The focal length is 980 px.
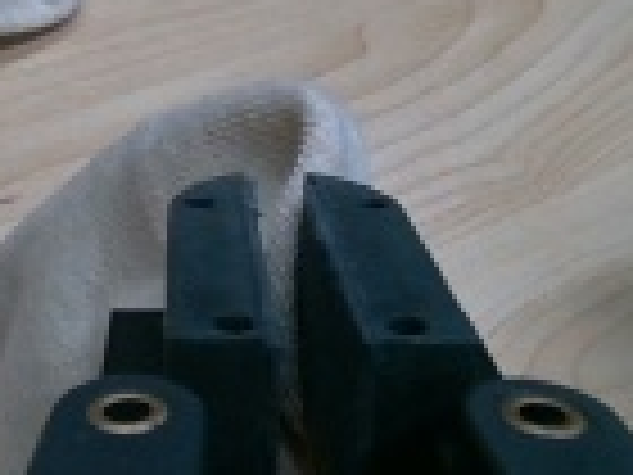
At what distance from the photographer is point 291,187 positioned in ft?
0.41

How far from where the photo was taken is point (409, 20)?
0.32 meters

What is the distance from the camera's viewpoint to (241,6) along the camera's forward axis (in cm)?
30.5

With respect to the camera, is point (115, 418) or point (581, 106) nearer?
point (115, 418)

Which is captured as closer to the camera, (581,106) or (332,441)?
(332,441)

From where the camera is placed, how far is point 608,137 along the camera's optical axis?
0.30 metres

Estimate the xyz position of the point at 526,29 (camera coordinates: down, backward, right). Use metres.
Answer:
(-0.070, -0.337, 0.068)

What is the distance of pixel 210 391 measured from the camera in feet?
0.26

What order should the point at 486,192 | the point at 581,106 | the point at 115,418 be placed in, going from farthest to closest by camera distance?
the point at 581,106
the point at 486,192
the point at 115,418

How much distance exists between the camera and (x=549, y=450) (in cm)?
7.1

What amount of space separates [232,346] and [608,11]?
0.31 m

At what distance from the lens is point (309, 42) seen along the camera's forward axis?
11.77 inches

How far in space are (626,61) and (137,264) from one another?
249 mm

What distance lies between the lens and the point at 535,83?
313 millimetres

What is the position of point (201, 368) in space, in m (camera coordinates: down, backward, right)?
(0.010, -0.078, -0.009)

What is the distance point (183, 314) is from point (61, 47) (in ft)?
0.67

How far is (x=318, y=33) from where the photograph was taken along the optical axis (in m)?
0.30

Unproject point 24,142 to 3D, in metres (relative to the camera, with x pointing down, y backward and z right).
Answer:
(-0.024, -0.238, -0.073)

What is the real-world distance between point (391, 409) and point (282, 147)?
6.6cm

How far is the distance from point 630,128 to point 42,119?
0.572 feet

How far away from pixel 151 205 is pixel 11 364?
0.03 meters

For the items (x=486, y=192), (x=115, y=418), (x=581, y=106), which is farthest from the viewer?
(x=581, y=106)
